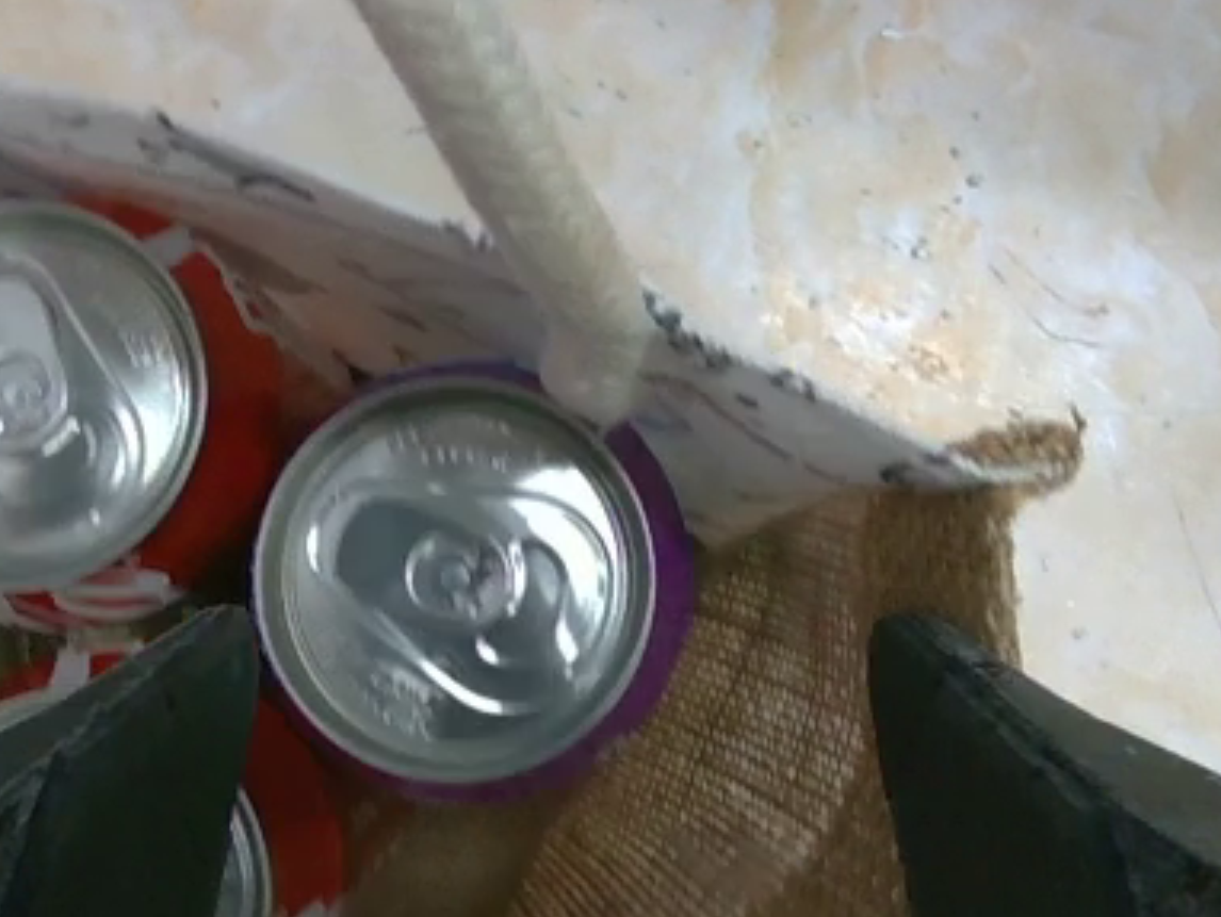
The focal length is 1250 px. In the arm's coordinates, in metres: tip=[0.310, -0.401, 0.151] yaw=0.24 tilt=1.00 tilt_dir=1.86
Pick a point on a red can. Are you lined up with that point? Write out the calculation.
Red can: at (17, 394)
Spot straight below the gripper: (577, 645)
Error right in the image ≈ -0.076 m
Error up in the image ≈ 0.034 m
Image right, in the arm's axes = (cos(yaw), sin(yaw)) = (cos(0.24), sin(0.24)) = (0.971, 0.238)
Image up, in the arm's axes = (-sin(yaw), cos(yaw)) = (-0.238, 0.971)
Move = error right * image right + error up * image up = -0.076 * (0.971, 0.238) + 0.034 * (-0.238, 0.971) = (-0.082, 0.015) m
Target = tip + move = (0.310, -0.401) + (-0.082, 0.015) = (0.228, -0.386) m
Distance to move = sqrt((-0.082)^2 + 0.015^2) = 0.083 m
Lined up (within 0.02 m)? 0.083 >= 0.02, so no
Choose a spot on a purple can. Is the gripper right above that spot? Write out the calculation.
Purple can: at (455, 579)
Spot straight below the gripper: (577, 645)
Error right in the image ≈ -0.016 m
Error up in the image ≈ 0.009 m
Image right, in the arm's axes = (cos(yaw), sin(yaw)) = (cos(0.24), sin(0.24)) = (0.971, 0.238)
Image up, in the arm's axes = (-sin(yaw), cos(yaw)) = (-0.238, 0.971)
Move = error right * image right + error up * image up = -0.016 * (0.971, 0.238) + 0.009 * (-0.238, 0.971) = (-0.018, 0.005) m
Target = tip + move = (0.310, -0.401) + (-0.018, 0.005) = (0.292, -0.396) m
Distance to move = sqrt((-0.018)^2 + 0.005^2) = 0.019 m
Lined up (within 0.02 m)? 0.019 < 0.02, so yes
